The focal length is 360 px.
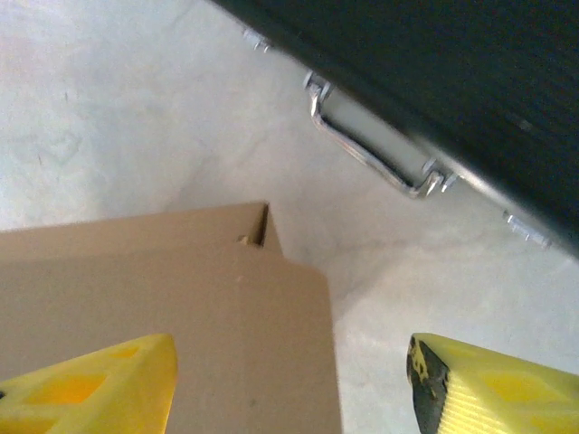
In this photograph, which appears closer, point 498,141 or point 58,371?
point 58,371

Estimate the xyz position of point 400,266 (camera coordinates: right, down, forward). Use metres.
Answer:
(0.085, 0.036, 0.263)

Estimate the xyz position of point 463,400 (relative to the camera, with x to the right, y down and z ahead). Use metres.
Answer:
(0.033, 0.034, 0.065)

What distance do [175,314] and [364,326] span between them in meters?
0.162

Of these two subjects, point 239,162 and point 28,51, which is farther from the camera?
point 28,51

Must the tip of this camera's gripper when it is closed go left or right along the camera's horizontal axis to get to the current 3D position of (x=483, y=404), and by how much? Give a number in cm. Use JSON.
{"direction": "right", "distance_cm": 3.2}

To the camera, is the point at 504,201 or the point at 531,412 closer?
the point at 531,412

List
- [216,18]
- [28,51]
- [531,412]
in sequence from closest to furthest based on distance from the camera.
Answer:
[531,412], [216,18], [28,51]

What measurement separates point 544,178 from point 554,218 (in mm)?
18

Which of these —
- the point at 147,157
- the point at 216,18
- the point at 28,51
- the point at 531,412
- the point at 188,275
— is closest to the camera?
the point at 531,412

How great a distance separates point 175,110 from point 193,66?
4.5 centimetres

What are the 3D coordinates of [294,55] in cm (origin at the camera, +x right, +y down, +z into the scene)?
(0.5, -9.2, 20.0)

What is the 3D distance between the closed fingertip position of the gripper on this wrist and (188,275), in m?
0.116

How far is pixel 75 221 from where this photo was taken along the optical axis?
46.4 centimetres

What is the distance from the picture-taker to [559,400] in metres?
0.060

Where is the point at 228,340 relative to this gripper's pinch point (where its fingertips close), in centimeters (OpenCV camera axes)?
(-3.1, 2.8, 9.0)

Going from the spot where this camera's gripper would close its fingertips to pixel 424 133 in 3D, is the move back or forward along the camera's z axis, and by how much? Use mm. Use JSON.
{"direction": "forward", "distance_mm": 82}

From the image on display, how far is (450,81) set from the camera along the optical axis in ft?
0.531

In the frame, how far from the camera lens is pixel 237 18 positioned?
0.212 m

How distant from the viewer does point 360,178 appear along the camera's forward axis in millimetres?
262

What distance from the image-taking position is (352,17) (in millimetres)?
176

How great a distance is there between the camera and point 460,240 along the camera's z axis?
0.782 ft

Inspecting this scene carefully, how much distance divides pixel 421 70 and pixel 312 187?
0.434 feet

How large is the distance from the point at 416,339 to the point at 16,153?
593 millimetres

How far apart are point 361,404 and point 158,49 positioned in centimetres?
37.0

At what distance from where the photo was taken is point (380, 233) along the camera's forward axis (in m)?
0.265

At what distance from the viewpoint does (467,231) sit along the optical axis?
0.771 feet
